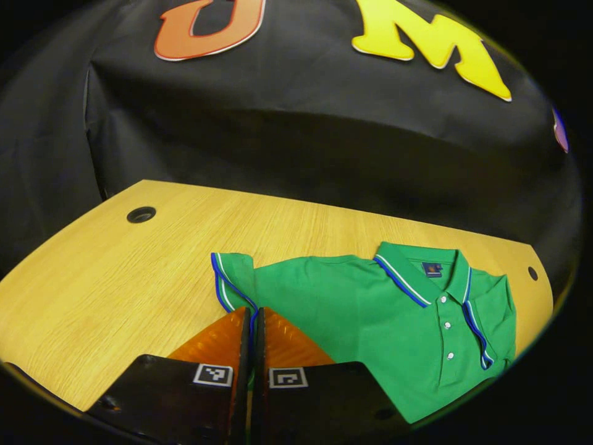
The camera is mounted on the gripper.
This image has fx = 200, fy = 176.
Depth estimate for the shirt near (372, 315), please.
=> The shirt near (372, 315) sits 15.3 centimeters from the camera.
Depth estimate for the point at (423, 193), please.
=> The point at (423, 193) sits 31.9 centimeters from the camera.
Depth estimate for the point at (167, 252), please.
=> The point at (167, 252) sits 19.2 centimeters from the camera.
Depth estimate for the point at (374, 127), please.
=> The point at (374, 127) sits 26.6 centimeters from the camera.
